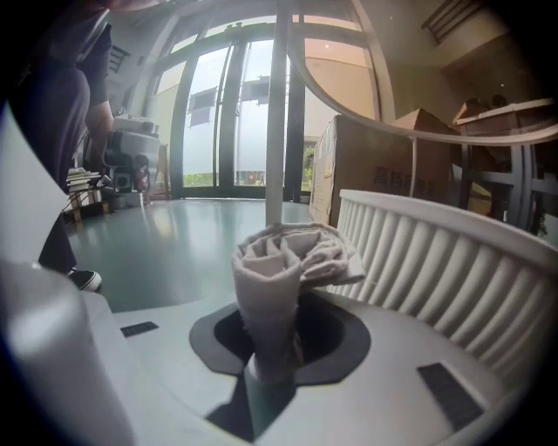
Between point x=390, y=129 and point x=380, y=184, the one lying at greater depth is point x=380, y=184.
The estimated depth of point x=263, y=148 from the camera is 1.362 m.
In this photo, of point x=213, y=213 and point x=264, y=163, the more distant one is point x=264, y=163.
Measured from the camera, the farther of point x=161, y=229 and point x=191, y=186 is point x=191, y=186.
